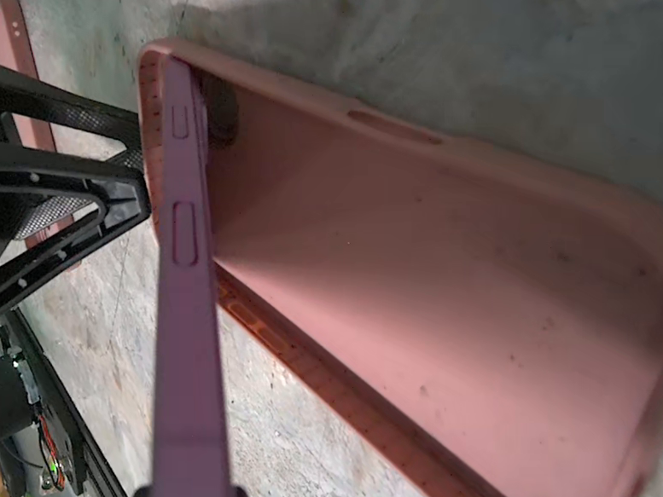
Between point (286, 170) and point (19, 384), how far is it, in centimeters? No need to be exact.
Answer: Approximately 42 cm.
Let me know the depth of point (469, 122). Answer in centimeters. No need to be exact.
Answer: Approximately 11 cm.
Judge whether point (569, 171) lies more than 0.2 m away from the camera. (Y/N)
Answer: N.
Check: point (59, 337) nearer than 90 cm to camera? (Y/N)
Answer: Y.
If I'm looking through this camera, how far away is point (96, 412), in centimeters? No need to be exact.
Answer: Approximately 37 cm.
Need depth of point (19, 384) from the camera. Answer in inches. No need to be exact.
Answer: Approximately 18 in.
